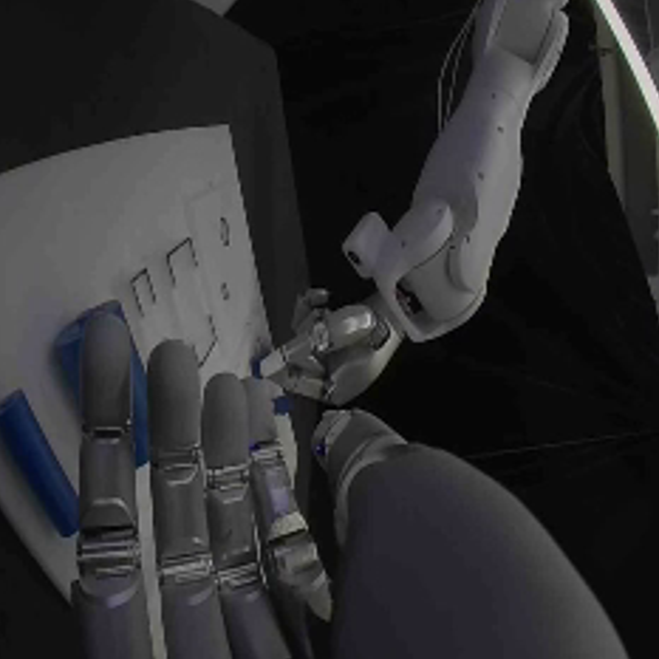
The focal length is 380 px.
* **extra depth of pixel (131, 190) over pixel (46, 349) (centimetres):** 7.5
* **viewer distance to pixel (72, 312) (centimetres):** 16.2
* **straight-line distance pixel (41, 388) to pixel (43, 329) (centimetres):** 2.1
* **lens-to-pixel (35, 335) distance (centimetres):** 14.0
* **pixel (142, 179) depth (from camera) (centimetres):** 23.2
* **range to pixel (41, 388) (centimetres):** 13.8
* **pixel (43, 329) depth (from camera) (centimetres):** 14.5
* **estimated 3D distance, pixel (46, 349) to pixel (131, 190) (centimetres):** 10.4
